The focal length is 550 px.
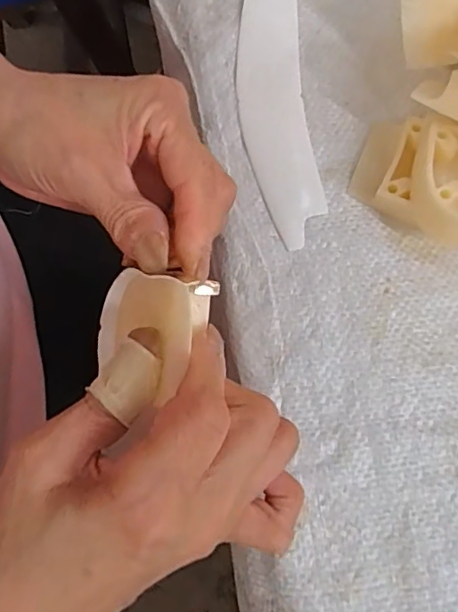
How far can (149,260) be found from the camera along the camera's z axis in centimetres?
20.0

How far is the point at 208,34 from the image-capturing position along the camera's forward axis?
0.28 meters

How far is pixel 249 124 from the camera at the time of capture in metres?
0.28

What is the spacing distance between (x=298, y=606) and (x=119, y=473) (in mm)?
125

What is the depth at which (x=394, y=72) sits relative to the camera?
274 mm

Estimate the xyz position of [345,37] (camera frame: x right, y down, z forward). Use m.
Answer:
(0.064, -0.149, 0.282)

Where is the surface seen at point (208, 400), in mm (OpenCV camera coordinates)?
(-6, 26, 176)

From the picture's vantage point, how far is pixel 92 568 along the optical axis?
181 mm

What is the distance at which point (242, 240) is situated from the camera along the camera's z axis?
0.27m

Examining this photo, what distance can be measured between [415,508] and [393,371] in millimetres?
58

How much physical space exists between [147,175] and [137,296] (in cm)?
5.3

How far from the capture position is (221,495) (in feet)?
0.65

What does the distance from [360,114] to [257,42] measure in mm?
68

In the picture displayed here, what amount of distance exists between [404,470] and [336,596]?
2.31 inches

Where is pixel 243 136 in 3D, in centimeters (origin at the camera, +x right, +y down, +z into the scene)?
(0.7, -9.1, 27.7)

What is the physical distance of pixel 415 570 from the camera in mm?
257

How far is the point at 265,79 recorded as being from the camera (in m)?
0.28

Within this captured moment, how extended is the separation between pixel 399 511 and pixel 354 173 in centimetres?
15.7
